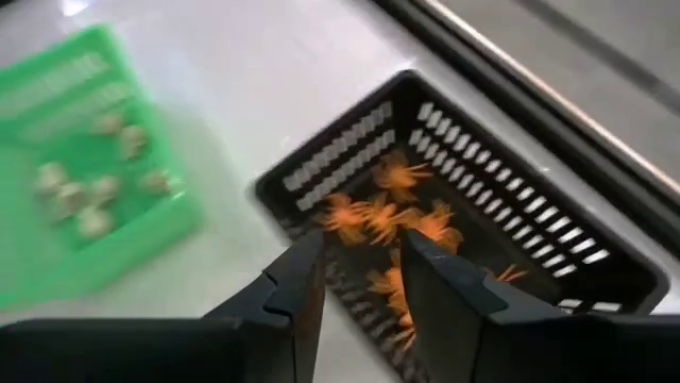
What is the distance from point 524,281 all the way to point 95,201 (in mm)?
271

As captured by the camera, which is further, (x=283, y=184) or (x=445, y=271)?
(x=283, y=184)

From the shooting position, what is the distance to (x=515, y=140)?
232mm

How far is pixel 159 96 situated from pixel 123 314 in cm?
16.5

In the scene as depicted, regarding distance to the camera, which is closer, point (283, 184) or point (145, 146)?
point (283, 184)

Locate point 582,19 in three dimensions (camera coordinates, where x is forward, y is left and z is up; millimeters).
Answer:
(888, -636, 441)

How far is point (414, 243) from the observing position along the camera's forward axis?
94mm

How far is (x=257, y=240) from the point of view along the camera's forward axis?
0.221 metres

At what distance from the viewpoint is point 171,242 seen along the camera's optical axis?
0.722 ft

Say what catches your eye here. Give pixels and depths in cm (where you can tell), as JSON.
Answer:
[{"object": "green bin", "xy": [106, 43], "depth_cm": 22.7}, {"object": "black mesh bin", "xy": [351, 160]}]

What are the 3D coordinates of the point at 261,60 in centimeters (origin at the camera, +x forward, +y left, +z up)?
(28.0, 6.2, 10.5)

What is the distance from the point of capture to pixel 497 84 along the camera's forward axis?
23.5cm

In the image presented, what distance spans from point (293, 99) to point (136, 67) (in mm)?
144

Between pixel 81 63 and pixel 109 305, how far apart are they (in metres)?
0.163

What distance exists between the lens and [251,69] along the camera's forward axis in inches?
10.91

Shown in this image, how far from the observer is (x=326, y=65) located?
0.272 meters

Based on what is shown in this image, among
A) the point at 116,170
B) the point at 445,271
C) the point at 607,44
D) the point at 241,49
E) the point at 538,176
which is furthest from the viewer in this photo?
the point at 607,44

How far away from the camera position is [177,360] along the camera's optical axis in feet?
0.114
